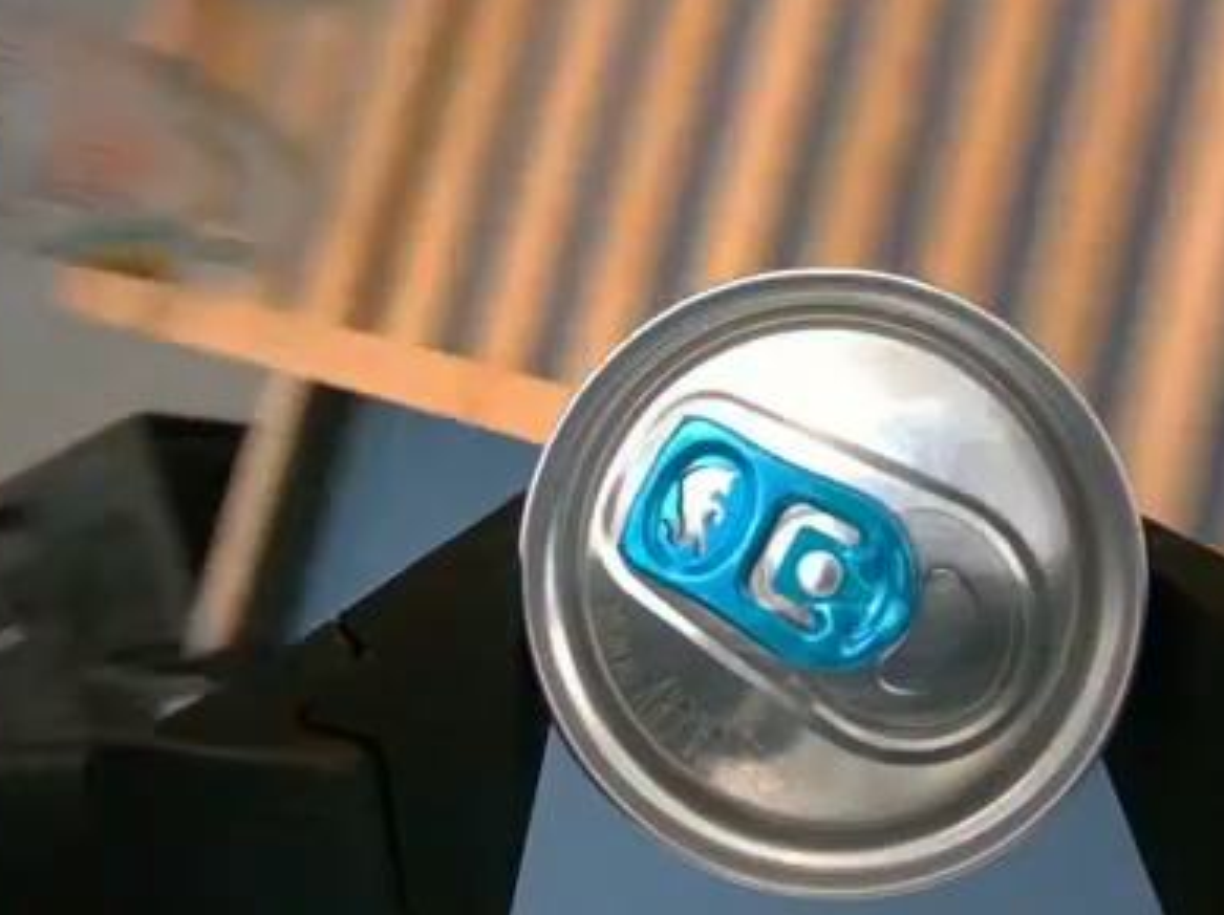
Prompt: Is the can near 838,561's width under 5 in?
A: No B: Yes
Response: B

